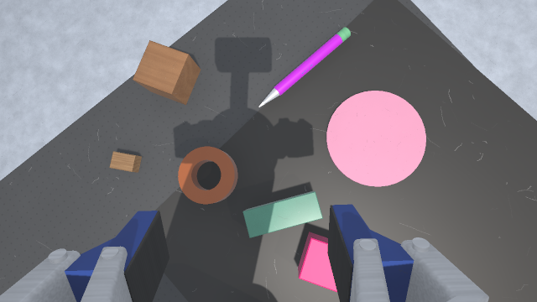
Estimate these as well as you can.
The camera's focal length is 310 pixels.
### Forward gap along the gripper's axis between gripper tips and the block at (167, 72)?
around 0.229 meters

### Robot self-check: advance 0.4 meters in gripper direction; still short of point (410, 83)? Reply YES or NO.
NO

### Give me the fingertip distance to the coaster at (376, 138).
around 0.253 meters

